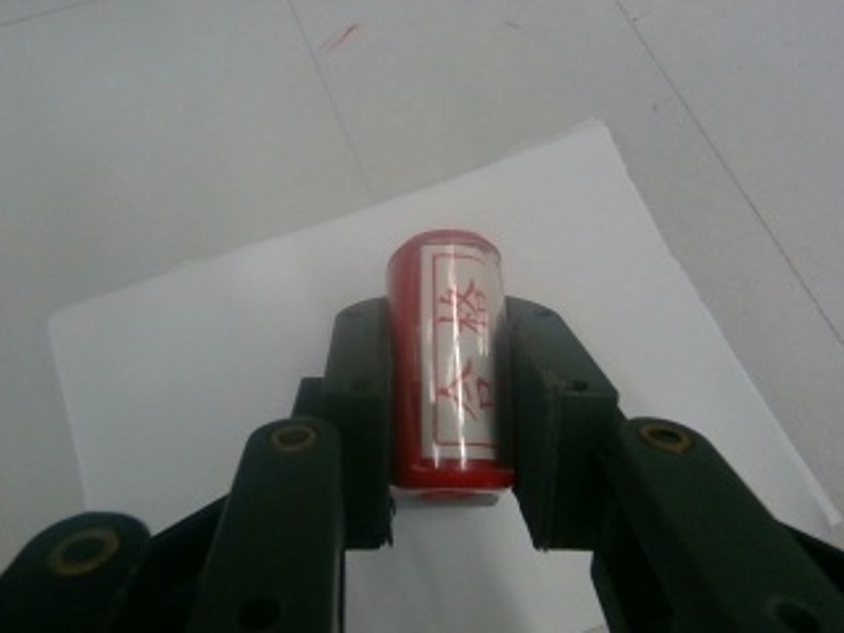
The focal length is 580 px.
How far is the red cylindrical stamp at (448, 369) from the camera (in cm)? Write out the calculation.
Real size ≈ 4.5 cm
Opposite edges: (445, 230), (452, 494)
Apparent size = √((452 − 445)² + (494 − 230)²) = 264 px
Depth = focal length × real size ÷ apparent size = 580 × 4.5 ÷ 264 = 9.9 cm
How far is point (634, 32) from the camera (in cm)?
16.7
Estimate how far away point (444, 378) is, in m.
0.09
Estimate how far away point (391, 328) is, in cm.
9.8
